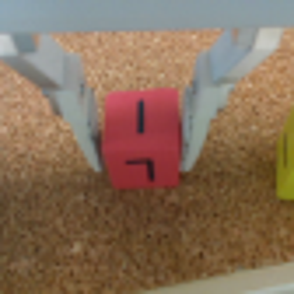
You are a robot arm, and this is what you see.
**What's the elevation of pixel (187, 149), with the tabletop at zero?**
20 millimeters.

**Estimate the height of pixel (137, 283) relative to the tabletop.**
0 millimeters.

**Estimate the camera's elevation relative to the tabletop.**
165 millimeters.

